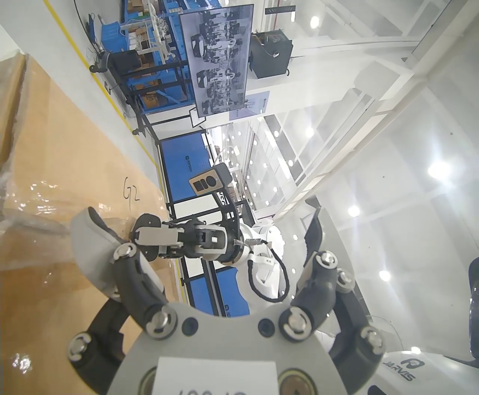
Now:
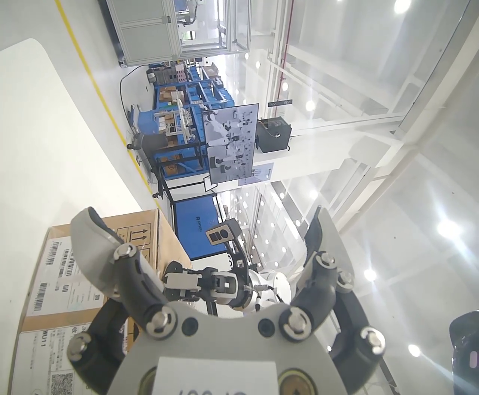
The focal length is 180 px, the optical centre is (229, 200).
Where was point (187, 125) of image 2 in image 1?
[162, 37]
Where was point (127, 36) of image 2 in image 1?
out of view
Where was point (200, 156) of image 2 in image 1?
[182, 82]
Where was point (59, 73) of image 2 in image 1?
out of view
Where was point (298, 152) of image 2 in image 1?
[299, 78]
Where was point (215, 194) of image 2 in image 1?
[204, 131]
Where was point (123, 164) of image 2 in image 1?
[88, 92]
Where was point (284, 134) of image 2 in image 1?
[284, 54]
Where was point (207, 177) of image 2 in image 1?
[193, 109]
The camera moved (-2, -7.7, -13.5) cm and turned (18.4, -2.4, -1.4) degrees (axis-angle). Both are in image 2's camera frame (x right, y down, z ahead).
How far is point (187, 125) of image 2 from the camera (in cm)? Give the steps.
In image 1: (162, 37)
Lens distortion: too large to triangulate
Depth by eye ≈ 292.9 cm
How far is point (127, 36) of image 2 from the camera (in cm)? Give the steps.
In image 1: out of view, so can't triangulate
Depth by eye ≈ 230.1 cm
